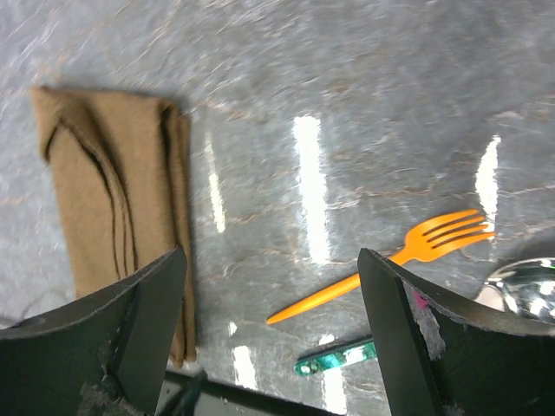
**Question:** Along the line the hand is pointing, how far ahead of the fingertips does the cloth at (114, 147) lie?
**Answer:** About 0.144 m.

**Question:** The cloth is on the left or the right of the end effector?
**Answer:** Left.

